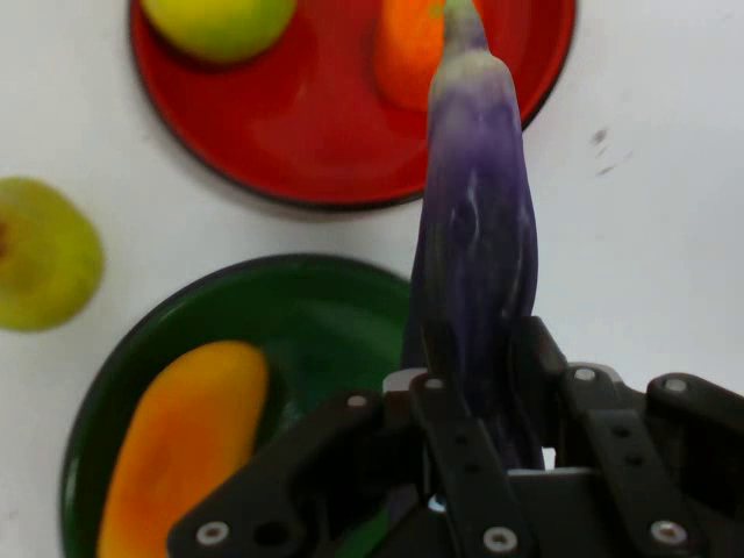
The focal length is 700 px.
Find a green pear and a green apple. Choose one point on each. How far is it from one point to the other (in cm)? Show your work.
Green pear: at (42, 257), depth ≈ 32.4 cm
Green apple: at (221, 22), depth ≈ 35.4 cm
Offset in the image plane ≈ 14.0 cm
Depth offset = 35.4 − 32.4 = 3.0 cm
Total distance = √(offset in the image plane² + depth offset²) = √(14.0² + 3.0²) = 14.3 cm
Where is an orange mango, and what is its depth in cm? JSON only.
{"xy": [187, 452], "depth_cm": 31.6}
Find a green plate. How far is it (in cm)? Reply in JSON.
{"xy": [303, 315], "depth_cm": 36.4}
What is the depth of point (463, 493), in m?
0.103
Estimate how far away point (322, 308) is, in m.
0.360
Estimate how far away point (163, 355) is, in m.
0.350
